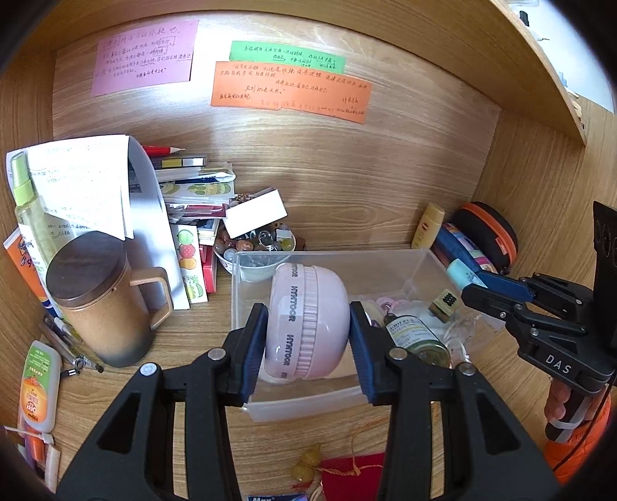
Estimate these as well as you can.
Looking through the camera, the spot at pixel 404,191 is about 38.8 centimeters away.
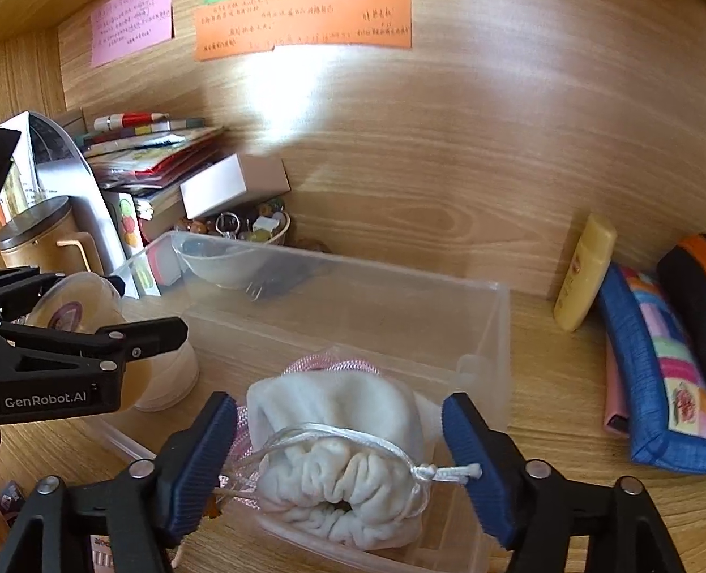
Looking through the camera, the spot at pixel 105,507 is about 5.3 centimeters away.
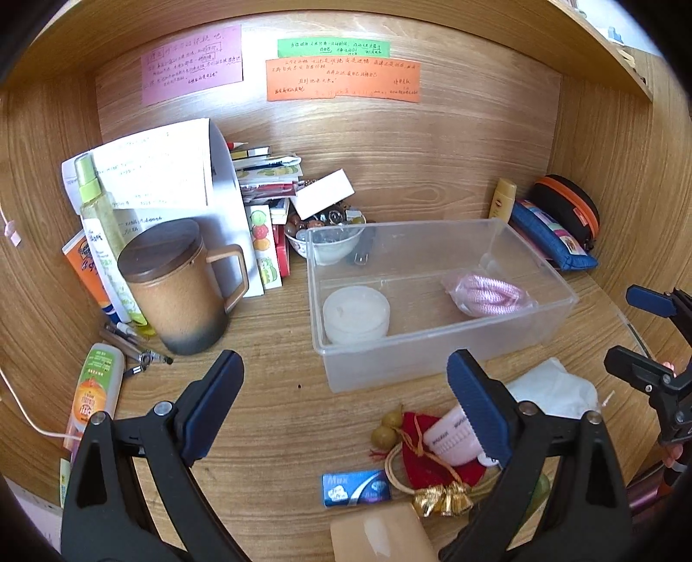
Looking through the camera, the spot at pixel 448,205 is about 42.5 centimeters away.
